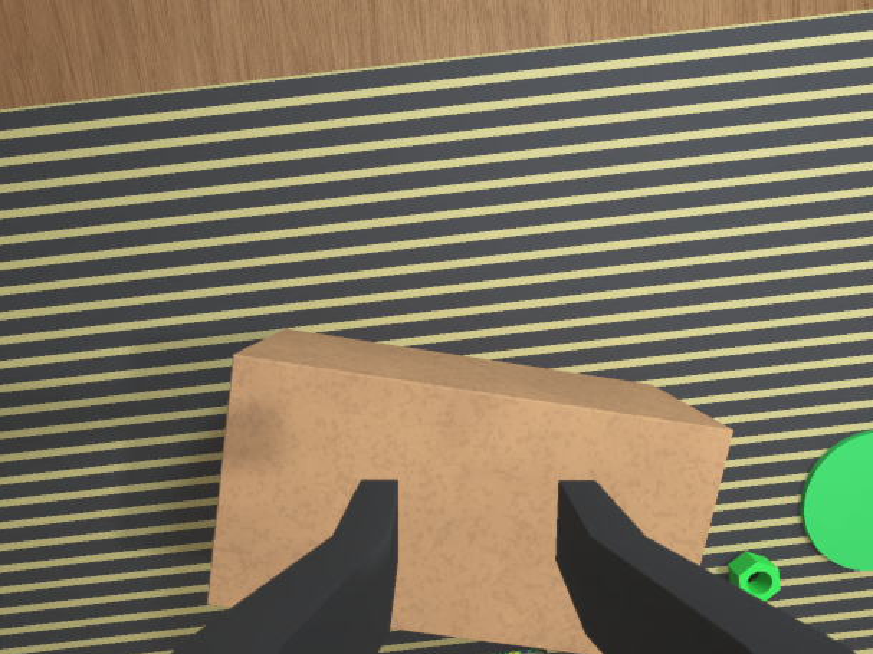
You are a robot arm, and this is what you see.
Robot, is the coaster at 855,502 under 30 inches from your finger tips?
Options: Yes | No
Yes
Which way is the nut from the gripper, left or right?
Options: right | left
right
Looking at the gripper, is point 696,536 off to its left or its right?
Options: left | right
right
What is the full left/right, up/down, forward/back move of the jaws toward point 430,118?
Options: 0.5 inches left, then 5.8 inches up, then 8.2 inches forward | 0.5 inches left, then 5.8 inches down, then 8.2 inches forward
0.5 inches left, then 5.8 inches up, then 8.2 inches forward
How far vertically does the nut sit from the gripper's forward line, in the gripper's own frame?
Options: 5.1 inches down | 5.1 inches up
5.1 inches down
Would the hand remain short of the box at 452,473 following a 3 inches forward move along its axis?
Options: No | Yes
Yes
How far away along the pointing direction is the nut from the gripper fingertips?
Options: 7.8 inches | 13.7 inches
7.8 inches
